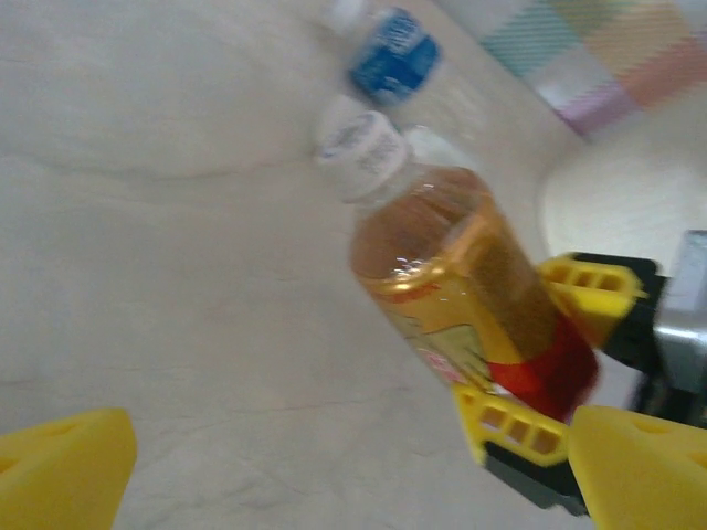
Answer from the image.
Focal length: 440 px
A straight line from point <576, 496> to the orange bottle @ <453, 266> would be 9.8 centimetres long.
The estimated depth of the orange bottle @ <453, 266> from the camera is 15.4 centimetres.
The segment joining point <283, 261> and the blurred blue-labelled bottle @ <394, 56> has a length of 17.8 centimetres.
